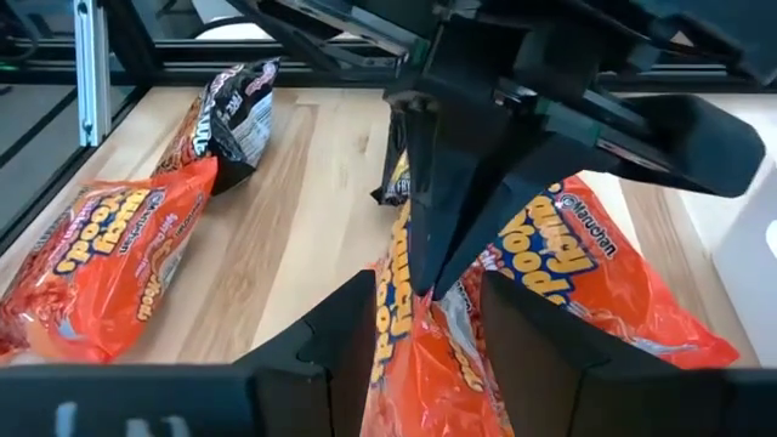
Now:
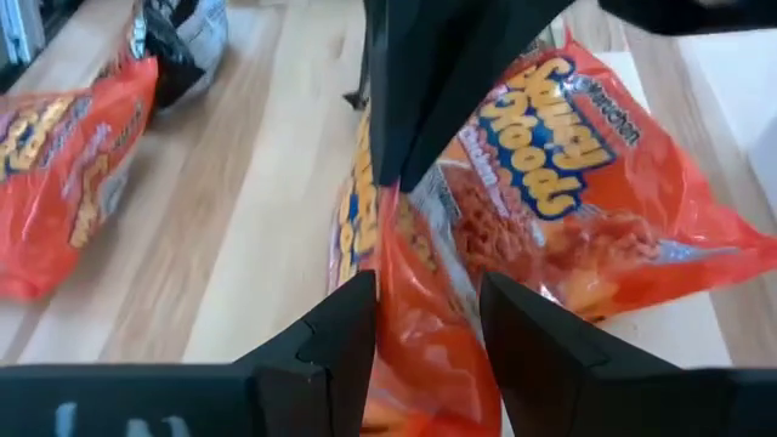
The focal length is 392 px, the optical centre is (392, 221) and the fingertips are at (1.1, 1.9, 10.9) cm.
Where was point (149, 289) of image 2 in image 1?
[198, 354]
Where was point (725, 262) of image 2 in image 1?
[685, 358]
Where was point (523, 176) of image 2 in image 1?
[523, 276]
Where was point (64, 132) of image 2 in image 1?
[141, 222]
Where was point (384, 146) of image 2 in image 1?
[425, 264]
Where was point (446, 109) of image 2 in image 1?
[474, 239]
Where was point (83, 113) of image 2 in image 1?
[157, 205]
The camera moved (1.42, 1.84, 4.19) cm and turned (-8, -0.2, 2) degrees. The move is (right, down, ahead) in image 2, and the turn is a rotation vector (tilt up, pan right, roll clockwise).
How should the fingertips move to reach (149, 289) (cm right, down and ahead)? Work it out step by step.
In image 1: (198, 354)
Lens distortion: small
With the camera's turn undone = (198, 354) rotated by (8, 0.2, -2) degrees = (211, 302)
Parallax in x = 211 - 149 = 62 px
Pixels from centre = 211 - 392 = -181 px
Depth = (focal length * move right - pixels from centre * move ahead) / parallax = (392 * 1.42 - (-181) * 4.19) / 62 = (556.64 - (-758.39)) / 62 = 1315.03 / 62 = 21.2 cm
Right of the camera = (x - centre x) * depth / focal length = (149 - 392) * 21.2 / 392 = -13.1 cm
Down from the camera = (y - centre y) * depth / focal length = (289 - 221) * 21.2 / 392 = 3.7 cm
From the fingertips = (right, down, depth) - fingertips = (-13.1, 3.7, 21.2) - (1.1, 1.9, 10.9) = (-14.2, 1.8, 10.3) cm
Between the fingers? no
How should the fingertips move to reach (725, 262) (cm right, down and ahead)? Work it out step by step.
In image 1: (685, 358)
Lens distortion: small
With the camera's turn undone = (685, 358) rotated by (8, 0.2, -2) degrees = (680, 290)
Parallax in x = 680 - 725 = -45 px
Pixels from centre = 680 - 392 = 288 px
Depth = (focal length * move right - pixels from centre * move ahead) / parallax = (392 * 1.42 - 288 * 4.19) / (-45) = (556.64 - 1206.72) / (-45) = -650.08 / (-45) = 14.4 cm
Right of the camera ~ 12.4 cm
Down from the camera ~ 1.6 cm
From the fingertips = (right, down, depth) - fingertips = (12.4, 1.6, 14.4) - (1.1, 1.9, 10.9) = (11.3, -0.3, 3.5) cm
Between the fingers? no
